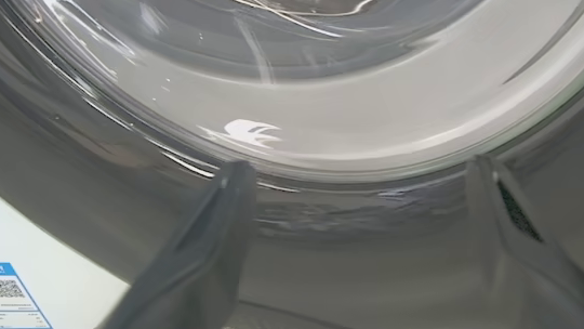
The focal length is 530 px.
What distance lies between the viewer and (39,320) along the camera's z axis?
1.703 ft

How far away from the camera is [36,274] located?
0.47 metres

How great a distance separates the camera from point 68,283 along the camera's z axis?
0.48 m

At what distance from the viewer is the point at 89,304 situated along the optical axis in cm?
49.9
